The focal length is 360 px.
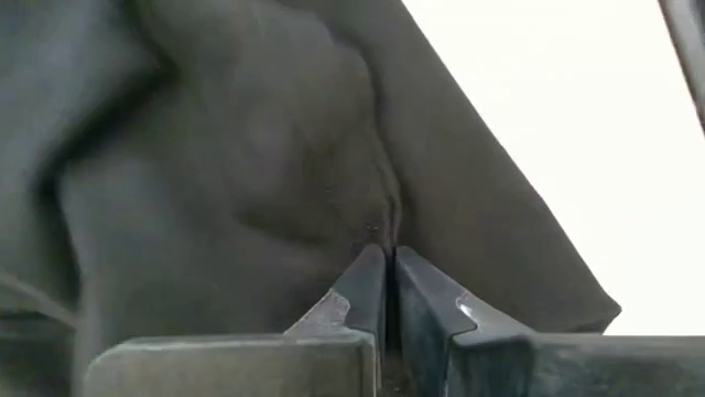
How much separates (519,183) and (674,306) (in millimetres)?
72

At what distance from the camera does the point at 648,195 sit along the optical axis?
4.60 inches

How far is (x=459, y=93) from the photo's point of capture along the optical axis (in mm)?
114

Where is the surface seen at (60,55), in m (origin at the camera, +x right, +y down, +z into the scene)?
(-0.099, -0.049, 0.118)

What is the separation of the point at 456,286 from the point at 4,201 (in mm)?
149

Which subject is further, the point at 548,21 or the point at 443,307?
the point at 548,21

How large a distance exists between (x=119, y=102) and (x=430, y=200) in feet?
0.355

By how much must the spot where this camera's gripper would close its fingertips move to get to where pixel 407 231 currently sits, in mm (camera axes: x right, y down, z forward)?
(6, -10, 2)

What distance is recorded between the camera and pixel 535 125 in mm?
117

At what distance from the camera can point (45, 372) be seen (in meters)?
0.126

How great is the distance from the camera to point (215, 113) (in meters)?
0.117

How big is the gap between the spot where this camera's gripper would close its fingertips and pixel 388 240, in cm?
0.7

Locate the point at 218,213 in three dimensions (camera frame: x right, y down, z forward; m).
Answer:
(-0.045, 0.004, 0.117)

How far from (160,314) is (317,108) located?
0.084 metres

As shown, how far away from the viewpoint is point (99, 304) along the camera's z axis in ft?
0.383

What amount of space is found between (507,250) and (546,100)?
0.167 feet

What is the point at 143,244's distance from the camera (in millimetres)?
116

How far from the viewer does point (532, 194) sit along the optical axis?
0.111 m

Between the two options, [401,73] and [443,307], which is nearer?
[443,307]

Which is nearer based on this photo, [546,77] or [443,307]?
[443,307]

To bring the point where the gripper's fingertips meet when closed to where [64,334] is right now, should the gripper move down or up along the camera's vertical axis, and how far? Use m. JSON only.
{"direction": "down", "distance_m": 0.028}

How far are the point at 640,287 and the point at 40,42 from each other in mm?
221

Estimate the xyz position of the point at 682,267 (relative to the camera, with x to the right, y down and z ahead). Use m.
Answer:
(0.110, 0.022, 0.119)

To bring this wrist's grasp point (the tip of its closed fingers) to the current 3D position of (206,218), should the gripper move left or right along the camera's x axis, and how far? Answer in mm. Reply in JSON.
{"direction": "left", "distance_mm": 59}

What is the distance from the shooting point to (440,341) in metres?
0.062
